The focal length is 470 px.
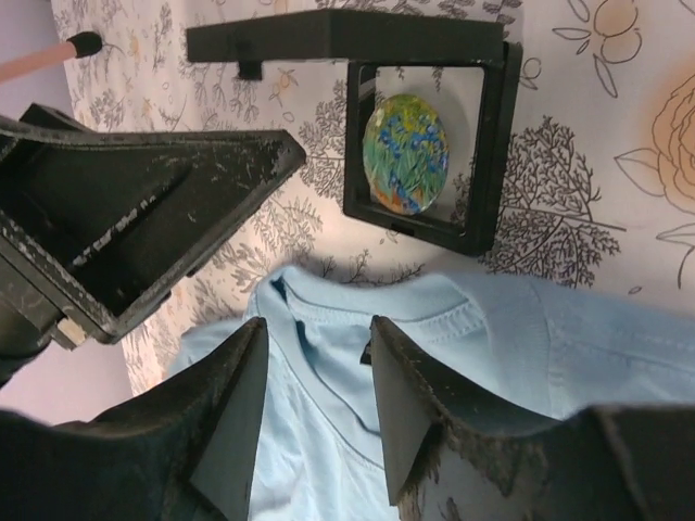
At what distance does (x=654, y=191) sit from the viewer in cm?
13.1

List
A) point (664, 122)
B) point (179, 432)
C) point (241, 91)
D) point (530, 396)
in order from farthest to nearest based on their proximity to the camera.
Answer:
point (241, 91)
point (530, 396)
point (664, 122)
point (179, 432)

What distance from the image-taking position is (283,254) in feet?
0.889

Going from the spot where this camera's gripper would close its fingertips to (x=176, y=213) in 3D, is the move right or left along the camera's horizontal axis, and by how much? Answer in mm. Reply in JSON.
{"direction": "left", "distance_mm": 45}

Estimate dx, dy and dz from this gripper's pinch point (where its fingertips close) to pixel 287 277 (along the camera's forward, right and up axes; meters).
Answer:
(0.103, -0.024, 0.011)

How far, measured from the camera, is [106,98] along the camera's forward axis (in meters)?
0.429

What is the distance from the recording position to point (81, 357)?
26.47 inches

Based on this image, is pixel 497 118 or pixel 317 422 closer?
pixel 497 118

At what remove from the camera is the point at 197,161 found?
146mm

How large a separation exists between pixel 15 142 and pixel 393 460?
13.7 cm

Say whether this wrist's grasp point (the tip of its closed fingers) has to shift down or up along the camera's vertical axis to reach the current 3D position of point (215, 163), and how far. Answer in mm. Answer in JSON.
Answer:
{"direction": "up", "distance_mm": 51}

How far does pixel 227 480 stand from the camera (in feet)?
0.275

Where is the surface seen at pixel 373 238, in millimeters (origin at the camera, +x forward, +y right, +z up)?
(215, 11, 10)

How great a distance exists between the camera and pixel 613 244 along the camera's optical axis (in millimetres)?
142

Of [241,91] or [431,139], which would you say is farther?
[241,91]

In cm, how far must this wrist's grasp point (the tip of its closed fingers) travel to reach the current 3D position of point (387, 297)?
5.3

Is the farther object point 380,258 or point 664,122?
point 380,258

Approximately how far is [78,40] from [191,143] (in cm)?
35.1

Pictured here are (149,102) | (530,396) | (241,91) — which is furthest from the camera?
(149,102)

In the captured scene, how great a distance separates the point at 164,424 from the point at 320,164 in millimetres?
182

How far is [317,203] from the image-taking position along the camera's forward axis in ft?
0.780

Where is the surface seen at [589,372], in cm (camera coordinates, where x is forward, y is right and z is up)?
(14.1, 7.1, -3.3)

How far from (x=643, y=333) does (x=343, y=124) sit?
140 millimetres

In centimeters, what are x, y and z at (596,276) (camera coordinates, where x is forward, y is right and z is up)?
(14.7, 7.6, -0.5)

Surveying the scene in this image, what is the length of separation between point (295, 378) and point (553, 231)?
0.584 ft

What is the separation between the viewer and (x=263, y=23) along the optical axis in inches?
4.31
